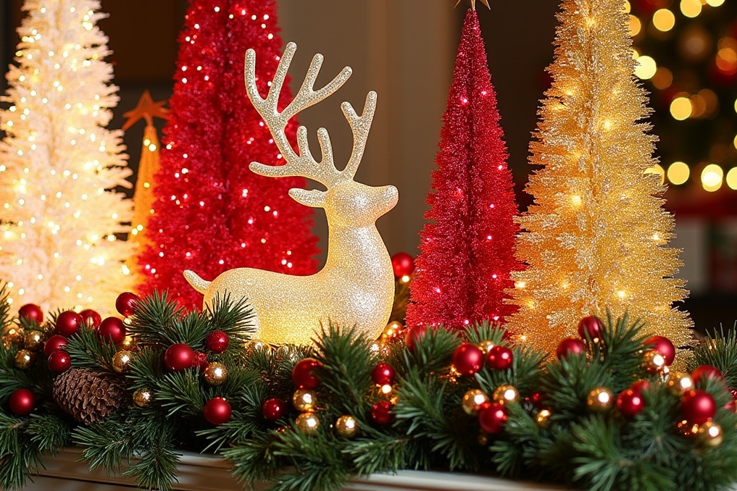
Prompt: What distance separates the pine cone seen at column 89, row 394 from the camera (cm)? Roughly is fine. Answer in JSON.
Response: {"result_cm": 120}

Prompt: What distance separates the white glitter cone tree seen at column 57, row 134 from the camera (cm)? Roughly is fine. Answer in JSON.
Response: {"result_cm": 145}

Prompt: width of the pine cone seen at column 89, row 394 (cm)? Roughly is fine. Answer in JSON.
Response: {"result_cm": 4}

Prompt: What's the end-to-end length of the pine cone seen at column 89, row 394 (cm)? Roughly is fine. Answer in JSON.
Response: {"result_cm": 6}

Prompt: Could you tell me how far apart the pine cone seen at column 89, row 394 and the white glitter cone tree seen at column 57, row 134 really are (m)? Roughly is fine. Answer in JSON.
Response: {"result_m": 0.33}

